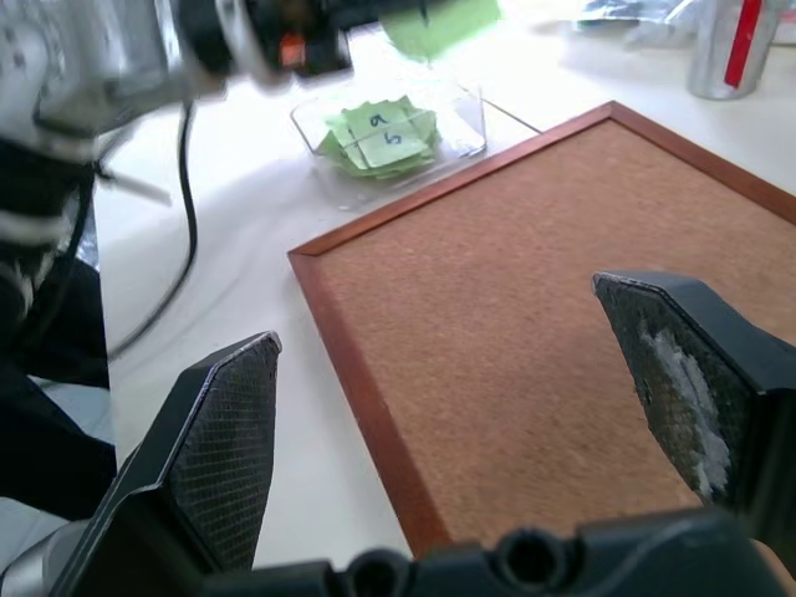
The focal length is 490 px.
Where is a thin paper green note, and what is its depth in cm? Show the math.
Position in the image: (382, 139)
Opposite edges: (318, 149), (436, 130)
Size in pixels = sqrt((436 - 318)^2 + (149 - 130)^2) = 120 px
Real size: about 10.4 cm
Depth = focal length * real size / size in pixels = 490 * 10.4 / 120 = 42.5 cm
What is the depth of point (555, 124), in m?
0.424
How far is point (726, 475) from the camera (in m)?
0.064
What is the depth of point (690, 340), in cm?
6.8
